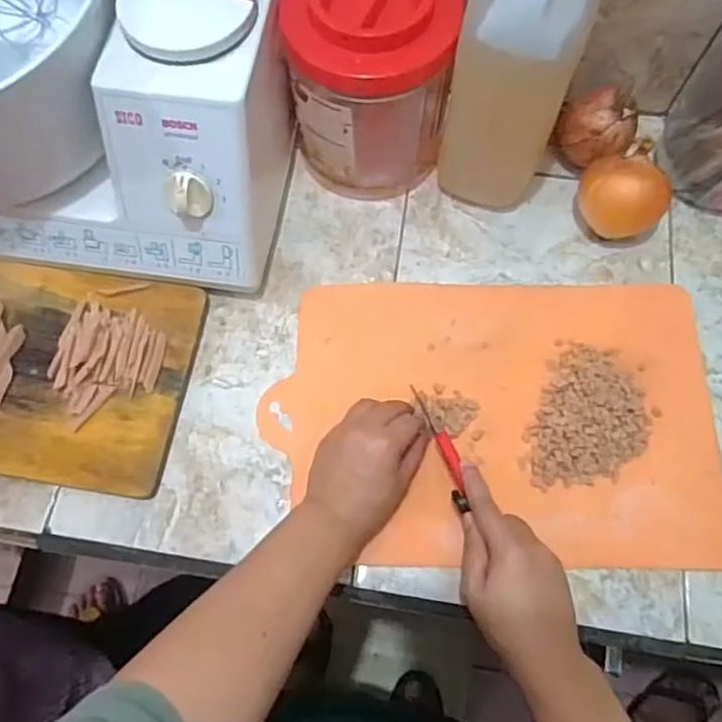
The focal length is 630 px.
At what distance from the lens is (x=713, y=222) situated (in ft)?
1.962

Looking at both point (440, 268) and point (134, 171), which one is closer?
point (134, 171)

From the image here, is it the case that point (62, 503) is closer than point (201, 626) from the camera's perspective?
No

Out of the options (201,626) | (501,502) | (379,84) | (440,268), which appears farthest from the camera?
(440,268)

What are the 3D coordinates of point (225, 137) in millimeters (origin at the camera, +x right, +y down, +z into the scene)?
(-101, -166, 456)

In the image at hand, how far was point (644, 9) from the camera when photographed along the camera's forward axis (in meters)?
0.528

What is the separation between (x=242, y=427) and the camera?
541mm

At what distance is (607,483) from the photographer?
522 millimetres

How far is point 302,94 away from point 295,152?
0.118 meters

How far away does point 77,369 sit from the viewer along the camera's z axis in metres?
0.528

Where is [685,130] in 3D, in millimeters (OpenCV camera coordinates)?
(297, -212, 574)

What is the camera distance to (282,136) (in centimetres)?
56.2

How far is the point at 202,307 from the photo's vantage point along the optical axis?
0.565 meters

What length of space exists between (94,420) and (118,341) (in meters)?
0.069

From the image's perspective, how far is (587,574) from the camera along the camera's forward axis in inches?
19.78

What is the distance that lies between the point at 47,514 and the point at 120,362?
135 millimetres

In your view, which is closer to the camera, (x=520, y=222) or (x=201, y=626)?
(x=201, y=626)

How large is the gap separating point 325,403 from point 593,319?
0.250 m

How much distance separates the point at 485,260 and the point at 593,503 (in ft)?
0.756

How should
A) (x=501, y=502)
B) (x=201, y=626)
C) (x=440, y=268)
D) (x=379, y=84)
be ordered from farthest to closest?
(x=440, y=268) > (x=501, y=502) > (x=379, y=84) > (x=201, y=626)

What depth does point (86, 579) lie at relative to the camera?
3.957ft

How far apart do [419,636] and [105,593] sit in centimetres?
60.0

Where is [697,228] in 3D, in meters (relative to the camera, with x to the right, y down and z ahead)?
(0.315, -0.126, 0.595)
